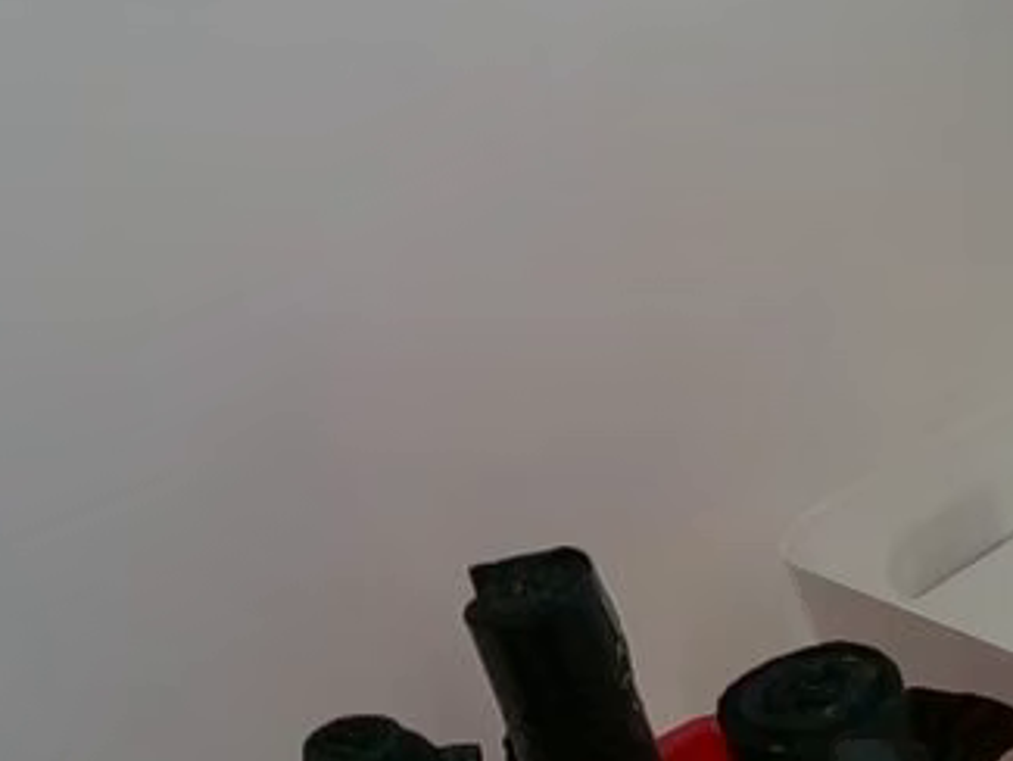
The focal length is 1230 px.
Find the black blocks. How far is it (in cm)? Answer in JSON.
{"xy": [593, 697], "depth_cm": 37.5}
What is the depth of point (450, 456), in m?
0.491
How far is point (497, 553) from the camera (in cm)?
50.6
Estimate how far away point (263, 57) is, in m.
0.439
